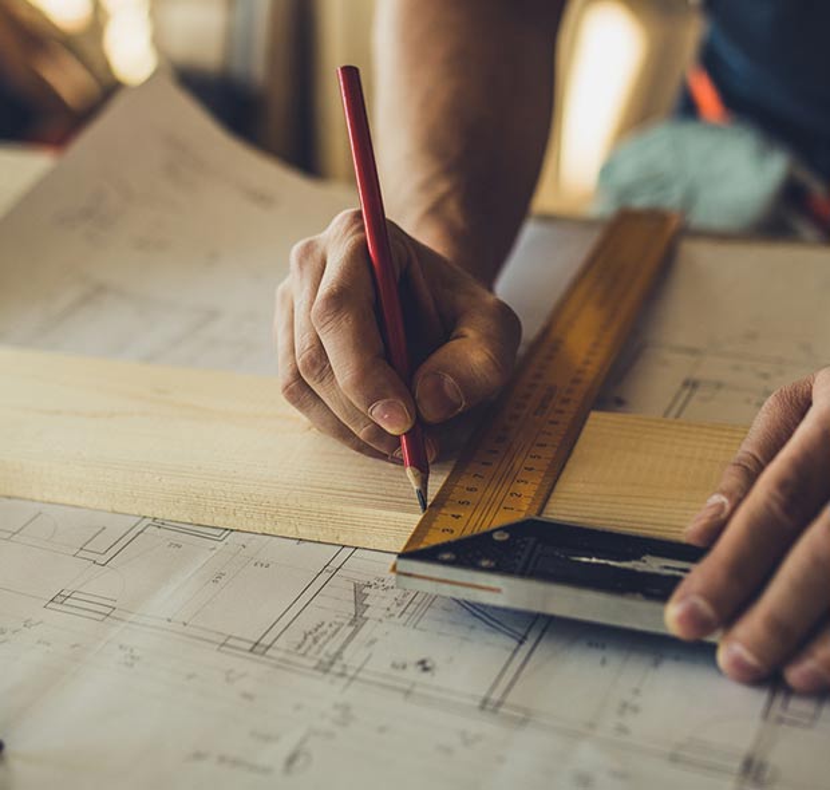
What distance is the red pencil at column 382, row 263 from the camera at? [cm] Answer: 55.8 centimetres
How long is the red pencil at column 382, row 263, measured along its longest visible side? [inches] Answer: 6.5 inches
